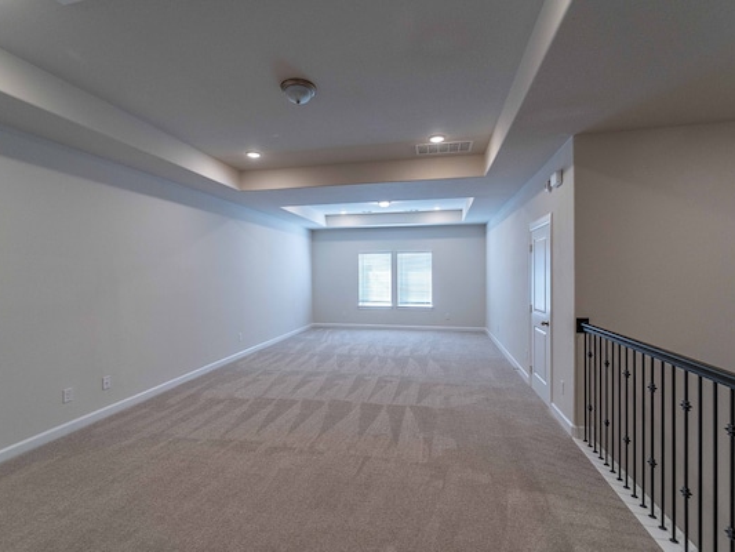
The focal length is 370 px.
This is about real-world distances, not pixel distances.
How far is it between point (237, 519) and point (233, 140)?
3452 mm

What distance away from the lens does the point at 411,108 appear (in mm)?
3196

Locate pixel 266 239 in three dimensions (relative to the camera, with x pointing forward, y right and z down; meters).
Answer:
(6.99, -1.96, -0.71)

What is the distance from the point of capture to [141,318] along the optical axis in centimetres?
399

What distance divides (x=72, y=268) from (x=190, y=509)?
2.45 meters

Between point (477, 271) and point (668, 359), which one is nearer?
point (668, 359)

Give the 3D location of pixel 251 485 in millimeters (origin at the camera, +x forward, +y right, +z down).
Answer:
(2436, -785, 1407)

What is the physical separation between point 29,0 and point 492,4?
2.46 metres

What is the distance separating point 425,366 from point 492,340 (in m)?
2.60

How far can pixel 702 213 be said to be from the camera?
298 centimetres

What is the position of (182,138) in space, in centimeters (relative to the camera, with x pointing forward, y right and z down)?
(382, -197, -146)

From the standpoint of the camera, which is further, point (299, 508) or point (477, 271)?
point (477, 271)

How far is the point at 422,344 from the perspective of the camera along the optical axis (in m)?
7.17

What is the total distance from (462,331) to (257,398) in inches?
225

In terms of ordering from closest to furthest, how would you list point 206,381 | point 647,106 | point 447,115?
point 647,106 → point 447,115 → point 206,381

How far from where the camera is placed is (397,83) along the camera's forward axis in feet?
9.12

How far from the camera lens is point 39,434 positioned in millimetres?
2935

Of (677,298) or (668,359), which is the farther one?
(677,298)

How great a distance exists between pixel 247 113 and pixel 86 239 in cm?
194

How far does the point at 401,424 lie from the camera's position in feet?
11.2

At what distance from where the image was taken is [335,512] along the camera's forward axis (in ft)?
7.10

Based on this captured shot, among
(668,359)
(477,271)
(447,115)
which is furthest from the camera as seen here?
(477,271)

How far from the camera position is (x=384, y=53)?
2391 millimetres
